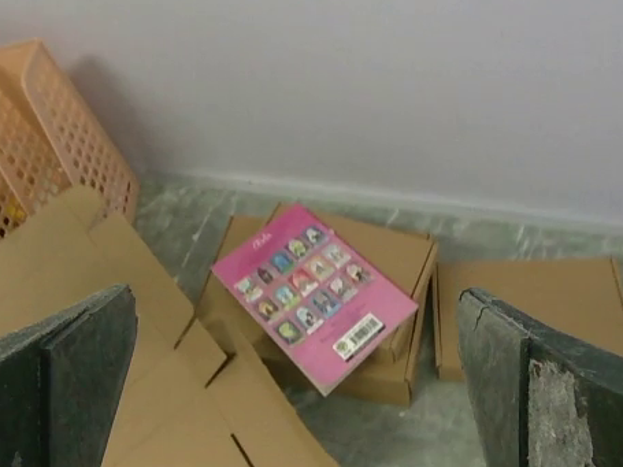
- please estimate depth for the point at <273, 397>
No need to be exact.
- 55 centimetres
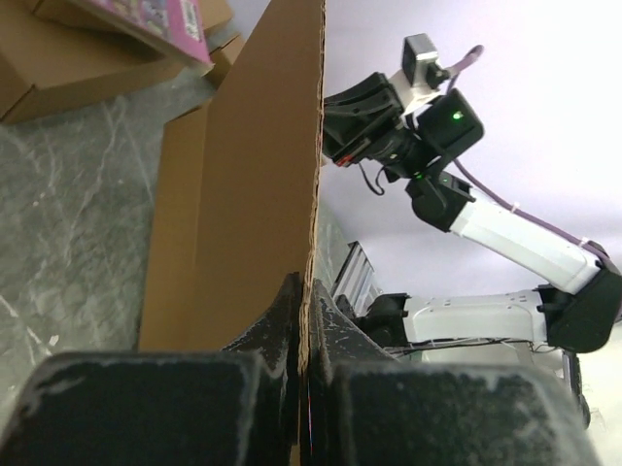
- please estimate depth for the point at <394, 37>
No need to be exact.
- 69 centimetres
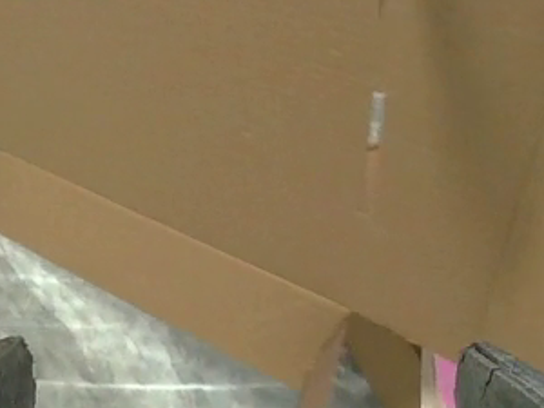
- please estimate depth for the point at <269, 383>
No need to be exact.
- 47 centimetres
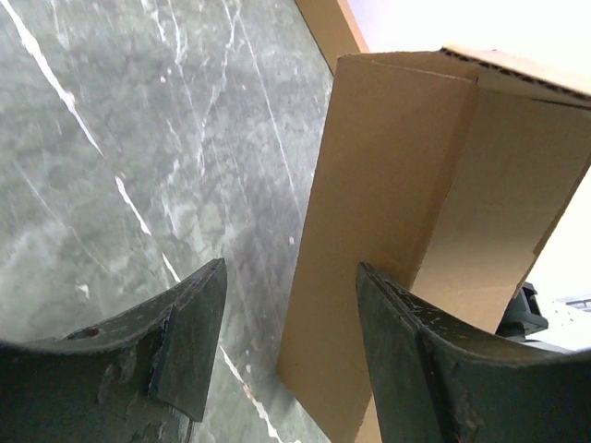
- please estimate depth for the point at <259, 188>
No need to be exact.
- 27 centimetres
